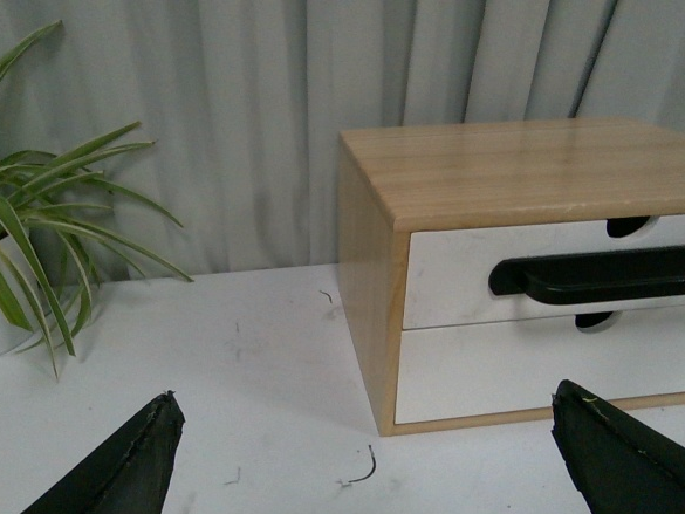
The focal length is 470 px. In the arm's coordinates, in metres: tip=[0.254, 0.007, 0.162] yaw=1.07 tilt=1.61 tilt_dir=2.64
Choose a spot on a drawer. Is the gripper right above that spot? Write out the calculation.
Drawer: at (451, 275)
Where the gripper would land: below the picture
Error right in the picture ~ 0.093 m
Error up in the picture ~ 0.214 m
Picture right, in the arm's axes = (cos(yaw), sin(yaw)) = (cos(1.07), sin(1.07)) = (0.480, 0.877)
Picture up, in the arm's axes = (-sin(yaw), cos(yaw)) = (-0.877, 0.480)
Move = error right * picture right + error up * picture up = 0.093 * (0.480, 0.877) + 0.214 * (-0.877, 0.480) = (-0.143, 0.184) m
New position = tip + move = (0.254, 0.007) + (-0.143, 0.184) = (0.111, 0.191) m
Distance to move = sqrt((-0.143)**2 + 0.184**2) = 0.233 m
Lined up (within 0.02 m)? 0.233 >= 0.02, so no
